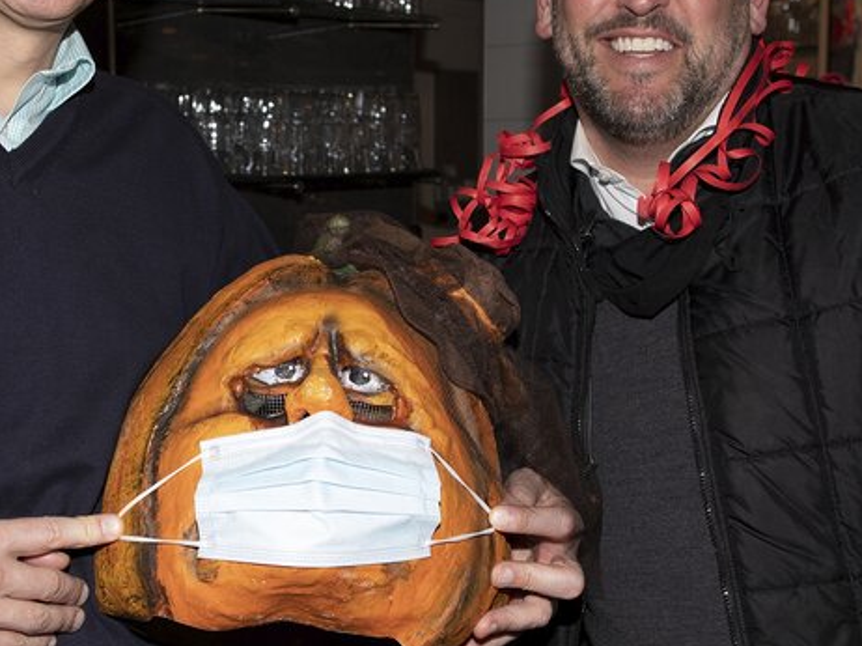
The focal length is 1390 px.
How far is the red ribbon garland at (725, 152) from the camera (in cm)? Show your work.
Edges: (794, 48), (653, 231)
Physical size ≈ 29.6 cm
Apparent size = √((794 − 653)² + (231 − 48)²) = 231 px
Distance from the camera = focal length × physical size ÷ apparent size = 1390 × 29.6 ÷ 231 = 178.1 cm
